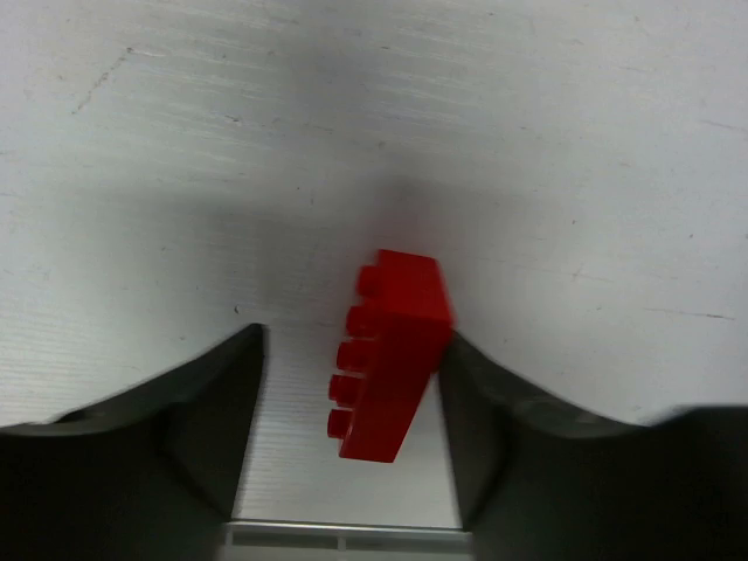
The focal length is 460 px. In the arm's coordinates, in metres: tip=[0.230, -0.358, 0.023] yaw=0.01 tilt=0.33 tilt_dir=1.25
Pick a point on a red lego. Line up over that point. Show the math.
Red lego: at (399, 330)
Where the gripper would land: (348, 336)
Offset right in the image: about 0.012 m
Offset up in the image: about 0.020 m
Image right, in the arm's axes = (cos(yaw), sin(yaw)) = (cos(0.01), sin(0.01)) = (1.000, 0.010)
Image up, in the arm's axes = (-sin(yaw), cos(yaw)) = (-0.010, 1.000)
Move = offset right * image right + offset up * image up = 0.012 * (1.000, 0.010) + 0.020 * (-0.010, 1.000) = (0.012, 0.020) m
New position = tip + move = (0.230, -0.358) + (0.012, 0.020) = (0.242, -0.338) m
Distance to move = sqrt(0.012^2 + 0.020^2) = 0.023 m
Already lined up (within 0.02 m)? 0.023 >= 0.02, so no
